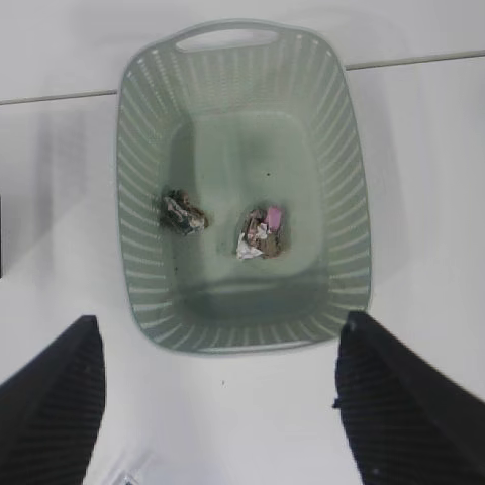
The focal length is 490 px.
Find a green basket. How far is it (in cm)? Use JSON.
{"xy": [236, 116], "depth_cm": 41.1}
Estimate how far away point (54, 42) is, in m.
0.439
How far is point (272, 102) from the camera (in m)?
0.402
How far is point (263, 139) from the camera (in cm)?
40.6
